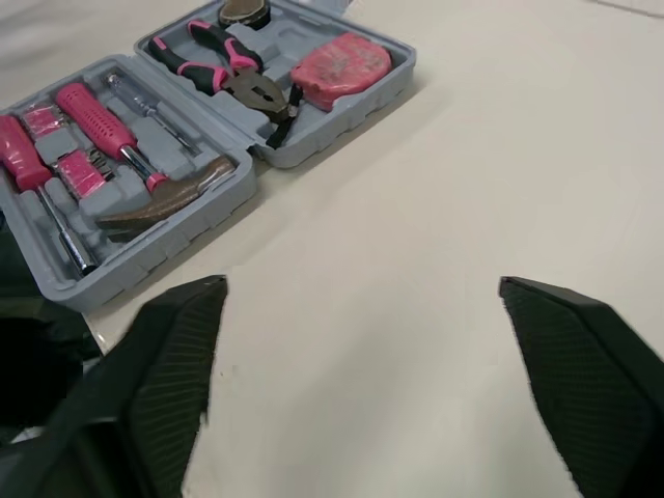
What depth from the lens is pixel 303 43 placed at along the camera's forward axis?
29.2 centimetres

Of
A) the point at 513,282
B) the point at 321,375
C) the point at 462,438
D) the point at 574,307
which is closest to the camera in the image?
the point at 574,307

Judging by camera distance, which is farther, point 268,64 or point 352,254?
point 268,64

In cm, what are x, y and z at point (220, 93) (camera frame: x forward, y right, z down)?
(25.7, -7.3, -10.0)

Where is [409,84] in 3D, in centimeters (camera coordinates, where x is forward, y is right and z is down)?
(25.1, 4.6, -10.3)

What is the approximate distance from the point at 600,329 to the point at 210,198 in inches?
6.94

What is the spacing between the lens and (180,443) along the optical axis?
69 mm

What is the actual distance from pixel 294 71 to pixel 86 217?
148 millimetres

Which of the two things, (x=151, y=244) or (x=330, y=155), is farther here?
(x=330, y=155)

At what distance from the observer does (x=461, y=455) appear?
5.46 inches

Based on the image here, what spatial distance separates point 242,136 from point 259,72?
70mm

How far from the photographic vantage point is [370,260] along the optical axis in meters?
0.188

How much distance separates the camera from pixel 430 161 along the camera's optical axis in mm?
215

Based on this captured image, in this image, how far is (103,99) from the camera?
0.972 ft

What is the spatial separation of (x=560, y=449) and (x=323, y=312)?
0.113 metres

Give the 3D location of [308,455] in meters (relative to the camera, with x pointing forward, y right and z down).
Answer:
(0.149, -0.010, 0.075)

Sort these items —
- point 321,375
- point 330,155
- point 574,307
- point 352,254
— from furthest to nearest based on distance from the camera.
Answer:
point 330,155 > point 352,254 > point 321,375 > point 574,307

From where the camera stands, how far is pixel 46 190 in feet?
0.784

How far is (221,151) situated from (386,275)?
0.118 meters

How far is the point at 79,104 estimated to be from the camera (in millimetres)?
278

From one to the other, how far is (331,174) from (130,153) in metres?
0.125

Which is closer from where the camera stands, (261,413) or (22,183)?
(261,413)

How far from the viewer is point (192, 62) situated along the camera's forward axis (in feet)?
0.917
